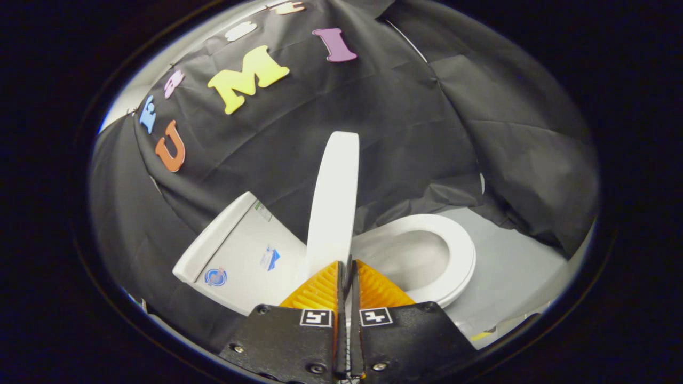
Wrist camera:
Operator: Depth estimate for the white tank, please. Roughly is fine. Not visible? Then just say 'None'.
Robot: ~31 cm.
